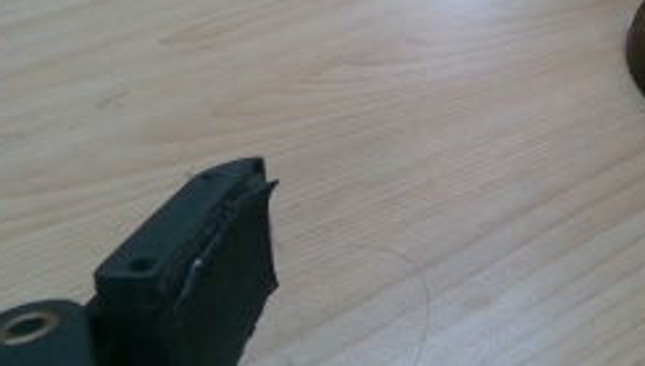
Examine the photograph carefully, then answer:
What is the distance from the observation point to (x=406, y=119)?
0.231 meters

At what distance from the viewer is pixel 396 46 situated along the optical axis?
0.255 m

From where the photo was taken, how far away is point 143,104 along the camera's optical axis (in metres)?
0.249

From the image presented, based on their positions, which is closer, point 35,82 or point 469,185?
point 469,185

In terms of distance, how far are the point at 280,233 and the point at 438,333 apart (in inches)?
2.58

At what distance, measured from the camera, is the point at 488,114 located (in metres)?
0.228

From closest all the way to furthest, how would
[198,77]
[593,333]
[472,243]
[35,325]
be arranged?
1. [35,325]
2. [593,333]
3. [472,243]
4. [198,77]

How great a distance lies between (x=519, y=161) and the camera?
21.4 cm

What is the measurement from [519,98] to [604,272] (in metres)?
0.082

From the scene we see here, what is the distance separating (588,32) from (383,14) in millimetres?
98

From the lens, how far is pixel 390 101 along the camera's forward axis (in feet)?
0.779

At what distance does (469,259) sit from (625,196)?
66mm

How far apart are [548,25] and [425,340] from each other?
164 mm

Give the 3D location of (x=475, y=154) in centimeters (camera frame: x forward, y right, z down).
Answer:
(21.8, 6.0, -1.1)

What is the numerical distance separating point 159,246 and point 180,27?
0.725 feet

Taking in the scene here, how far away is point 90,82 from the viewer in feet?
0.849

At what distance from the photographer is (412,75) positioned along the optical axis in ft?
0.803

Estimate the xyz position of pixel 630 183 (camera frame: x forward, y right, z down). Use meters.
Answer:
(0.203, 0.118, 0.000)

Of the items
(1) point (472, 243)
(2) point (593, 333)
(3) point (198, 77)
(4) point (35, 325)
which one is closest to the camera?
(4) point (35, 325)

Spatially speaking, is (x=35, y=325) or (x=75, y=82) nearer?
(x=35, y=325)

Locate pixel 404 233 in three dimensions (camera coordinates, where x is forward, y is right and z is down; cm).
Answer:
(20.2, 3.0, 1.8)

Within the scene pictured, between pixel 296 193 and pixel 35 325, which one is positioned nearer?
pixel 35 325

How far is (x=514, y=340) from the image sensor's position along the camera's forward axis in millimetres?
176
